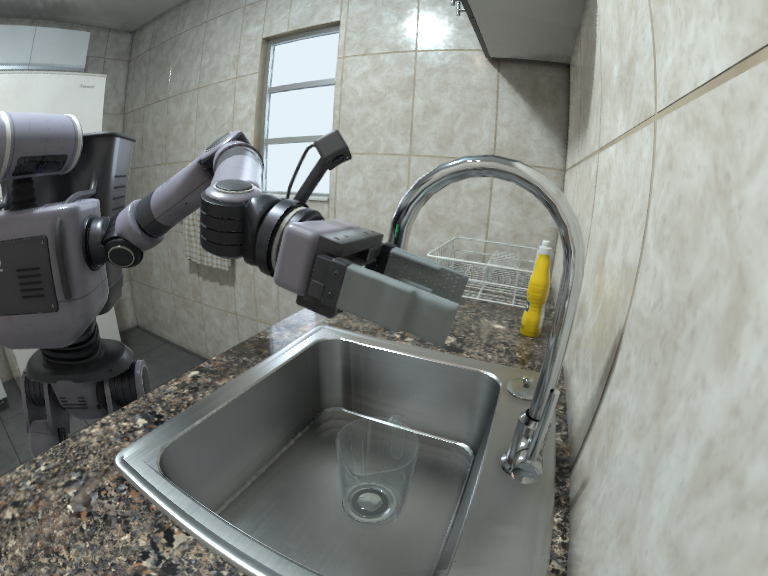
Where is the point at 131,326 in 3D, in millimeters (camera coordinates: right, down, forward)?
(-2198, 335, 2606)

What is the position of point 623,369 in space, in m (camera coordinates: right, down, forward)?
(0.240, 0.082, 0.301)

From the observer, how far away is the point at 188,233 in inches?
76.47

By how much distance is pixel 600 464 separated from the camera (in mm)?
287

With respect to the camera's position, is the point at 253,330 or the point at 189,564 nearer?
the point at 189,564

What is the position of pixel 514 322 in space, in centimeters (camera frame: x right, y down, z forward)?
(33.3, 8.8, 88.0)

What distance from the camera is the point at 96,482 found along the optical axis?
291 mm

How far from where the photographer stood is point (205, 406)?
0.48 m

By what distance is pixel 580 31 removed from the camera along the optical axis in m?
0.73

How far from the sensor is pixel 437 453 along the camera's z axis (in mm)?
654

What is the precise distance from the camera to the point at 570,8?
0.65 meters

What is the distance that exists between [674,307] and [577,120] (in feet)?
3.00

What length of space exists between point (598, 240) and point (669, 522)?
487 mm

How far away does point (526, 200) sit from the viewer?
1.28m

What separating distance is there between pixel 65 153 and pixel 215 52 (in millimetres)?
1646

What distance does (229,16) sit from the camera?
1.55 m

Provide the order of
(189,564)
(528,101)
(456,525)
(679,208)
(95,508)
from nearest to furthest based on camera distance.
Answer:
(679,208), (189,564), (95,508), (456,525), (528,101)

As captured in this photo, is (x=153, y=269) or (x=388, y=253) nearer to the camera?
(x=388, y=253)

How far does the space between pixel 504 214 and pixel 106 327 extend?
218.6 centimetres

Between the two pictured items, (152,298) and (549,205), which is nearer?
(549,205)

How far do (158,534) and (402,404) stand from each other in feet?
1.75

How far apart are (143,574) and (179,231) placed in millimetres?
2291

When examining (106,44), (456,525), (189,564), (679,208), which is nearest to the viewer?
(679,208)
